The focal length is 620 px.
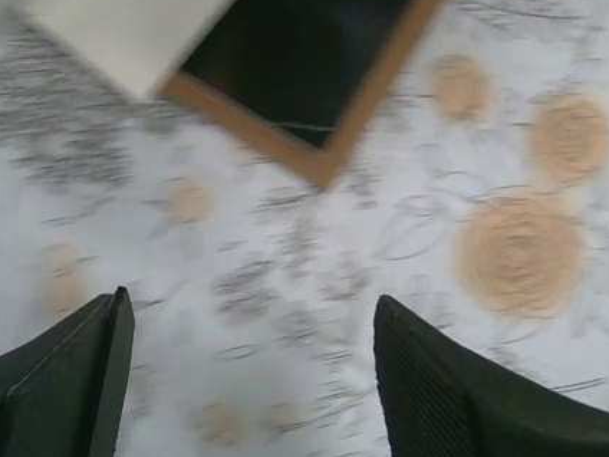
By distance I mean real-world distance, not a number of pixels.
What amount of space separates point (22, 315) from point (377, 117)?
126 mm

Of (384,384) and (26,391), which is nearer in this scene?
(26,391)

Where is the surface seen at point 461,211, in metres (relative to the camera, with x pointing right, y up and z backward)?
(0.049, 0.005, -0.198)

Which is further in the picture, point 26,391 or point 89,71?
point 89,71

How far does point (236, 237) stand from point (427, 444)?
0.335ft

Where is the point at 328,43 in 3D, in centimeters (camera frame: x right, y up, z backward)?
(0.7, 5.8, -19.4)

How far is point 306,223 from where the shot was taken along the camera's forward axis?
0.634 ft

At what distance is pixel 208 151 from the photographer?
0.19 metres

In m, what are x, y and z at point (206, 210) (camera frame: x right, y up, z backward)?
(-0.031, 0.006, -0.191)

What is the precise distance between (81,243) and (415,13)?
12.8 centimetres

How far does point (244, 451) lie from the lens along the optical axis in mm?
188

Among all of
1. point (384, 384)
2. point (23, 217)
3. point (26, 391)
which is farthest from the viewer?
point (23, 217)

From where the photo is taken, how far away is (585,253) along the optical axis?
0.660 ft

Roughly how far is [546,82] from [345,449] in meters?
0.13

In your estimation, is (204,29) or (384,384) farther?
(204,29)

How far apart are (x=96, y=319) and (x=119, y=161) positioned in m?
0.09

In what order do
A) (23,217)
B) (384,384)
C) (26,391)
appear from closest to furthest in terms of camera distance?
(26,391) < (384,384) < (23,217)

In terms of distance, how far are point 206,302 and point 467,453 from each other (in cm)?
11.9

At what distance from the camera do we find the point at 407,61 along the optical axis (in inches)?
7.76

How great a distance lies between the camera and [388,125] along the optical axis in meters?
0.20

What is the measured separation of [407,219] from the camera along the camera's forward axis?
0.20 metres

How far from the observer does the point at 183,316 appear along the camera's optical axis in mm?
189

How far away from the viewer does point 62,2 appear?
0.618 ft
